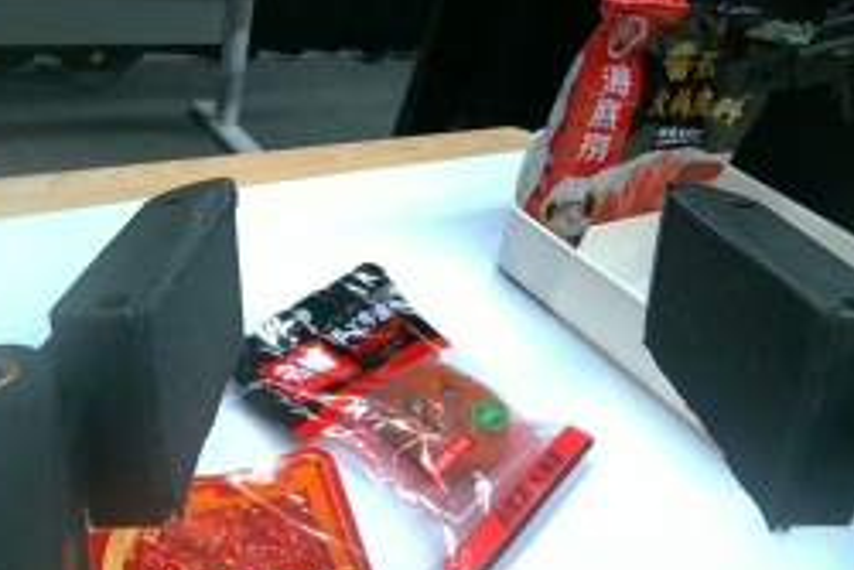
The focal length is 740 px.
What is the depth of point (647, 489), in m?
0.357
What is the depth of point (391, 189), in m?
0.552
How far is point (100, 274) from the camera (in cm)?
8.0
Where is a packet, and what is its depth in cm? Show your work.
Position in the image: (350, 373)
Edges: (283, 311), (531, 515)
Size in pixels = sqrt((531 - 283)^2 + (515 - 311)^2) = 321 px
True size: about 15.4 cm
Distance = focal length * true size / size in pixels = 740 * 15.4 / 321 = 35.5 cm
